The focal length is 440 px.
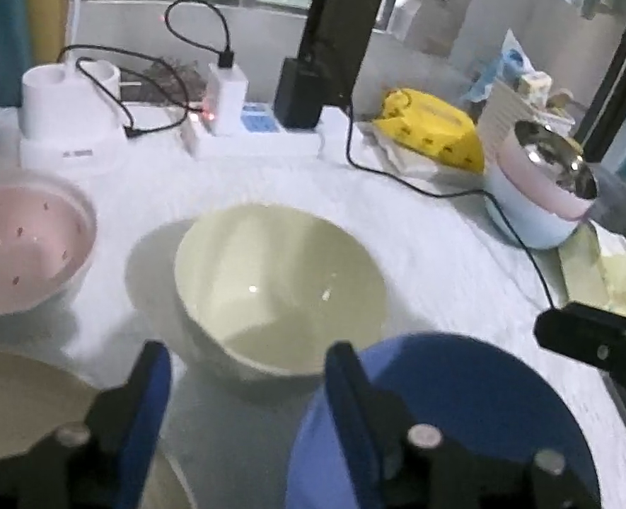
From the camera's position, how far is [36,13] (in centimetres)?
29.1

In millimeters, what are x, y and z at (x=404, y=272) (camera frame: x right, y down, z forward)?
(78, 15, 360)

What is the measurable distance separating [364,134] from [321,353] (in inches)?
12.38

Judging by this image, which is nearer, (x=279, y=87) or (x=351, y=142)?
(x=279, y=87)

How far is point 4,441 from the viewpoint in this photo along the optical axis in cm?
15.7

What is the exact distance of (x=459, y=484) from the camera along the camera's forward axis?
6.7 centimetres

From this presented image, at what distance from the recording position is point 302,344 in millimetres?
278

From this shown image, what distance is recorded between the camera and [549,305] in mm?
372

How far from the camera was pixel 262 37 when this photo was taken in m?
0.56

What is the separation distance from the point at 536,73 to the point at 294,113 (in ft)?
1.06

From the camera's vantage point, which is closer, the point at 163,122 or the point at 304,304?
the point at 304,304

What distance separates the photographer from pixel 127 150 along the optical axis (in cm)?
36.8

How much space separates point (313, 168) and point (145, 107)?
18.9 centimetres

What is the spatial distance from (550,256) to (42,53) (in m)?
0.57

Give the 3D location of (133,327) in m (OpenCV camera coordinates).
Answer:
(-0.110, 0.046, 0.248)

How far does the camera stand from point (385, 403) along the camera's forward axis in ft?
0.30

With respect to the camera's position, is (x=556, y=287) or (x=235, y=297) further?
(x=556, y=287)

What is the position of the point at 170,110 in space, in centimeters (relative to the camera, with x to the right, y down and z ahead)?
(-14.8, -15.5, 42.6)

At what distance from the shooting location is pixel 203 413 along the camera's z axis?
22.6 centimetres

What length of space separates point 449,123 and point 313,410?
0.40 m

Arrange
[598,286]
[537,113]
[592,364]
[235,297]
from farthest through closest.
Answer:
[537,113]
[598,286]
[235,297]
[592,364]

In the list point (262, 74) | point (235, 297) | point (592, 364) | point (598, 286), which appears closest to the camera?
point (592, 364)

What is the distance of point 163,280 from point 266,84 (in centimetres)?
43.9
